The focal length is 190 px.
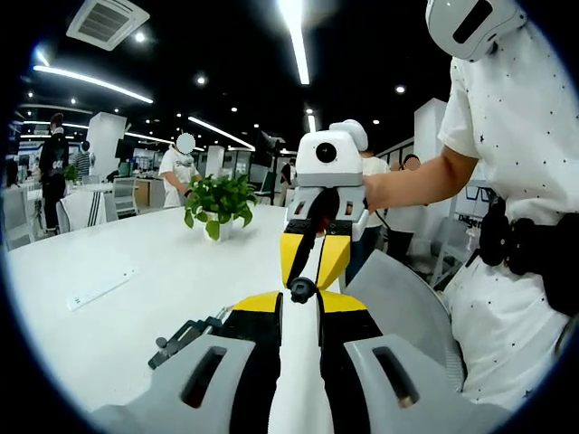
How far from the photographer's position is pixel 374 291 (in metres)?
0.38

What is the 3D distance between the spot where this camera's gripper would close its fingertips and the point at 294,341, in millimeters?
278

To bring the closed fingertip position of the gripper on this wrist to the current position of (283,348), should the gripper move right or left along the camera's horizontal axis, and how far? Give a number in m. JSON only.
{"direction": "left", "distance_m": 0.026}

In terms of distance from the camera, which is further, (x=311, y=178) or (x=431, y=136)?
(x=431, y=136)

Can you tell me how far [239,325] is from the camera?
0.07 meters

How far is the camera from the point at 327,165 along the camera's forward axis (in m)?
0.20

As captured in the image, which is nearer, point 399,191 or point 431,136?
point 399,191

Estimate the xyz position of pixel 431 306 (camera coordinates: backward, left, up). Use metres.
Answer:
(-0.221, -0.222, -0.158)

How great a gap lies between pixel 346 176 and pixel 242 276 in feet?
1.53

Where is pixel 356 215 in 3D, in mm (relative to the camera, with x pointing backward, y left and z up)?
(-172, -57, -5)

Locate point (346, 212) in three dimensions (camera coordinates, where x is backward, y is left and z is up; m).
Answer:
(-0.182, -0.050, -0.003)

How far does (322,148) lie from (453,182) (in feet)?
0.92

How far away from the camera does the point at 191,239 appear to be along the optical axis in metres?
0.76

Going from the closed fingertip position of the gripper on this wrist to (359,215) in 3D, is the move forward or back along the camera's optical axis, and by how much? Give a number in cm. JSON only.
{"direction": "forward", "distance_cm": 5.6}

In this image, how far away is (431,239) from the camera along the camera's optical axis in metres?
1.65

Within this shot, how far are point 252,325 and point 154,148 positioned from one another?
648.0 cm

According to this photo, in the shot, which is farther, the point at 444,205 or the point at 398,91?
the point at 398,91

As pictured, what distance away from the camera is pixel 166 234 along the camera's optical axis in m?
0.74

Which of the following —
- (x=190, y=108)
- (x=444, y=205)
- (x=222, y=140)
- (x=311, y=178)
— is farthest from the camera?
(x=222, y=140)

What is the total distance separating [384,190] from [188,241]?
766 millimetres

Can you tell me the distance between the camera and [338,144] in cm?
18.8

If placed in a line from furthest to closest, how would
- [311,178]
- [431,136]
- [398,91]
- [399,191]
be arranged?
[398,91] > [431,136] > [399,191] > [311,178]

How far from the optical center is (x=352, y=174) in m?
0.20

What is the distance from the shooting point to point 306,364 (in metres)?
0.25

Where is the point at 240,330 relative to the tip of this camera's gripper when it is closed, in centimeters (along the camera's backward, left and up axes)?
(4.9, 2.7, 0.8)

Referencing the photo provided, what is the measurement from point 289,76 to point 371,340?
3338 mm

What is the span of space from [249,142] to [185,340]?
5.55m
